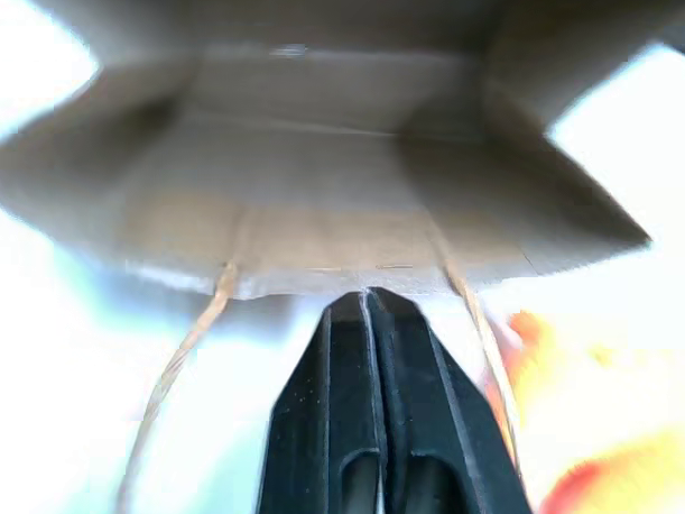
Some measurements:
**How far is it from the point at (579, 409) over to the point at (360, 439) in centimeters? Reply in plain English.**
Measured in 3D, the distance from the point at (579, 409) to the point at (360, 439) is 14 cm.

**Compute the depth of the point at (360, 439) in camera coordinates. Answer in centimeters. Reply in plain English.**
Looking through the camera, the point at (360, 439) is about 6 cm away.

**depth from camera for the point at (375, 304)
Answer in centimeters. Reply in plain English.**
The camera's distance to the point at (375, 304) comes out to 8 cm.

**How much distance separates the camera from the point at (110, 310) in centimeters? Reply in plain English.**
From the lens, the point at (110, 310) is about 16 cm away.

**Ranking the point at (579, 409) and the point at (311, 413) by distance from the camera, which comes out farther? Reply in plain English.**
Of the point at (579, 409) and the point at (311, 413), the more remote from the camera is the point at (579, 409).

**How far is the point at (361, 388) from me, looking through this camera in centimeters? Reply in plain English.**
The point at (361, 388) lies at roughly 6 cm from the camera.

